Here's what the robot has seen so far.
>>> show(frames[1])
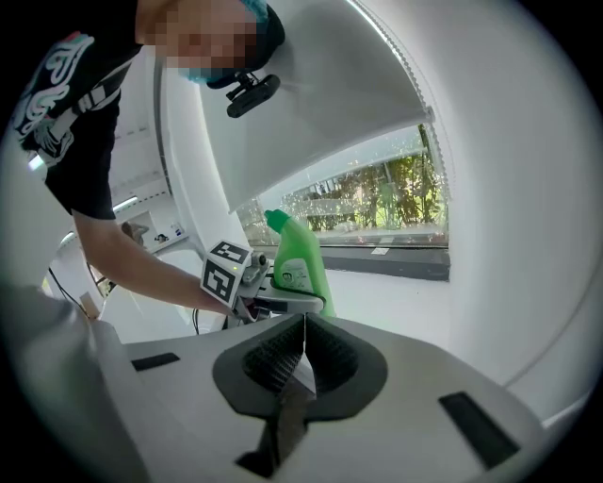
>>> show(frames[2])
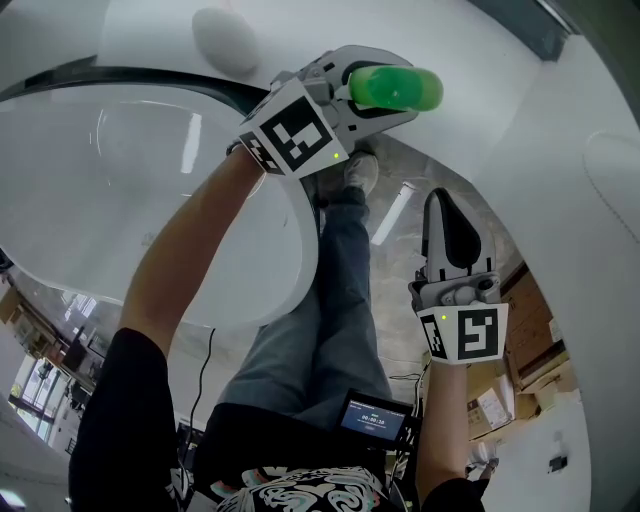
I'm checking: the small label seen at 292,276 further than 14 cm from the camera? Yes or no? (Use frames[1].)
yes

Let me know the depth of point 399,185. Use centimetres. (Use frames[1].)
40.3 cm or so.

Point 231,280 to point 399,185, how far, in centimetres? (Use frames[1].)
It comes to 53.4 cm.

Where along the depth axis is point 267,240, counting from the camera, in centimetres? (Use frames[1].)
About 101.2 cm.

